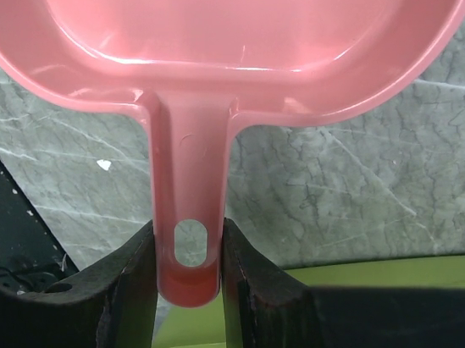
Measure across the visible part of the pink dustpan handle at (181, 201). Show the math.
Actual size ≈ 2.5 cm
Edges: (154, 202), (224, 200)
Apparent size = √((224 - 154)² + (202 - 200)²) = 70 px
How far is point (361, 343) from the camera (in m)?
0.03
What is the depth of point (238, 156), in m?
0.21
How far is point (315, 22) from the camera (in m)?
0.11
